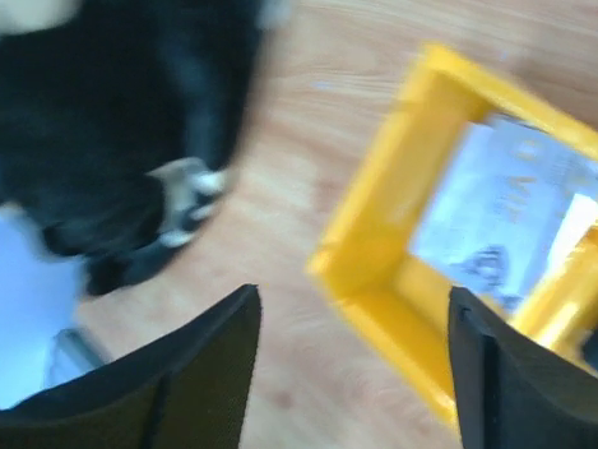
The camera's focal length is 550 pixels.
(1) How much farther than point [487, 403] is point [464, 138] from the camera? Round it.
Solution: roughly 21 centimetres
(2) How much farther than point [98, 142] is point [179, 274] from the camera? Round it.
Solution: roughly 13 centimetres
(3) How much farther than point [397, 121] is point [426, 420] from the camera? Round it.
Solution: roughly 8 centimetres
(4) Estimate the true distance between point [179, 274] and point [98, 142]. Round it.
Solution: roughly 17 centimetres
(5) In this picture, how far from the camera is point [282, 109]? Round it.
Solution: roughly 44 centimetres
